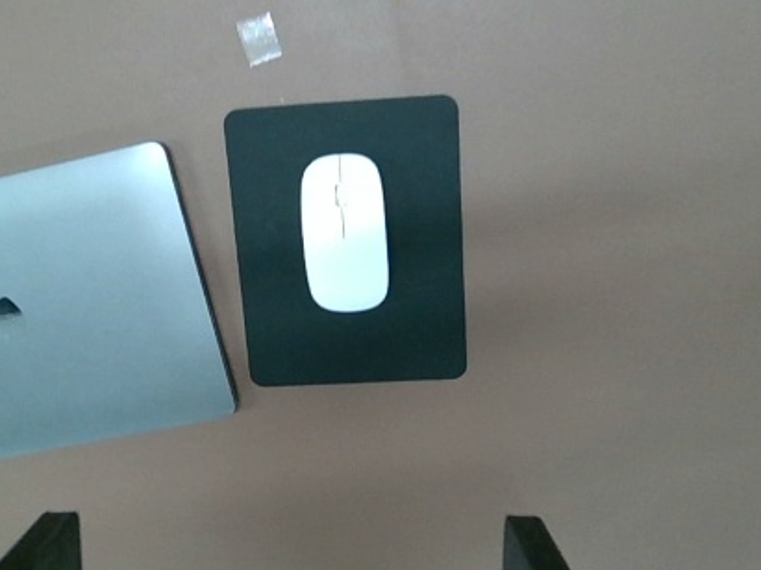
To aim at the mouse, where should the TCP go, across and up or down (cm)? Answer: 1 centimetre right and 5 centimetres up, then it's aligned.
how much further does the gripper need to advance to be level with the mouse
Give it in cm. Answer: That'd be 36 centimetres.
